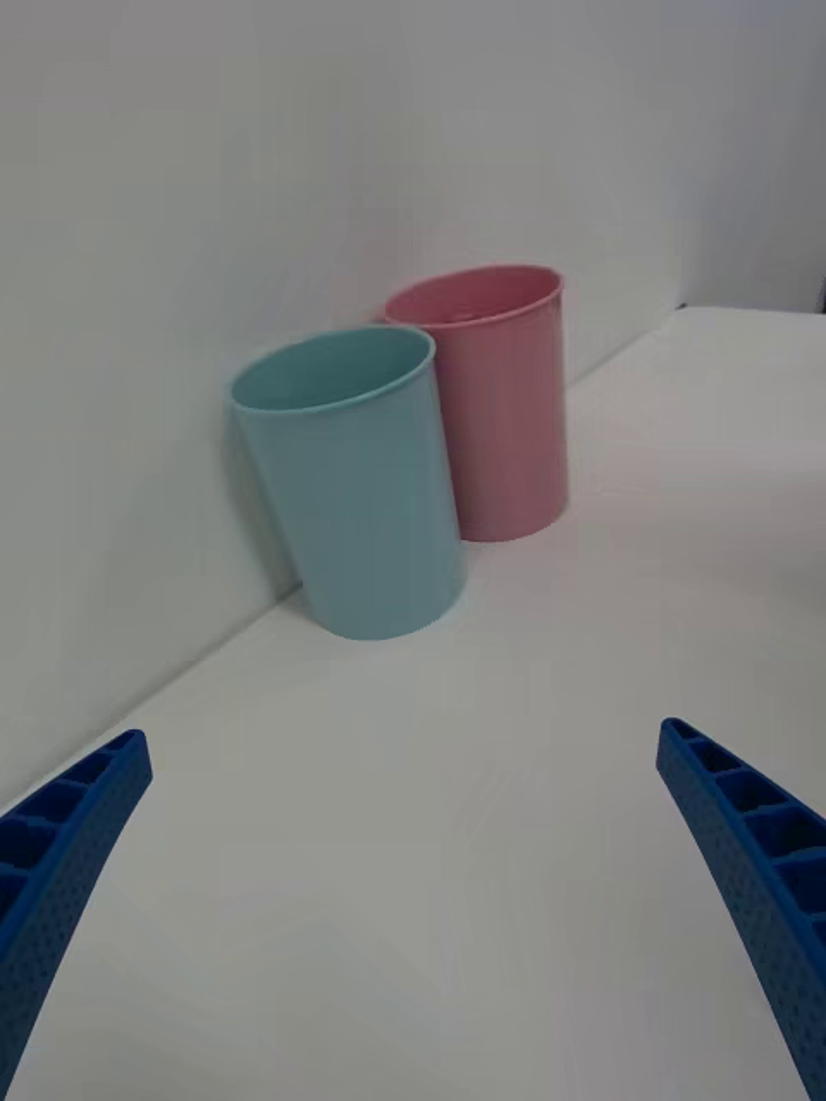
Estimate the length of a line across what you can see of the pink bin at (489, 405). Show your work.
Real span ≈ 26.9 cm
Edges: (471, 269), (479, 543)
Span in pixels = √((479 - 471)² + (543 - 269)²) = 274 px
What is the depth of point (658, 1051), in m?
0.312
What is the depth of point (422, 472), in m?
0.526
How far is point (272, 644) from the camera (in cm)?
61.2
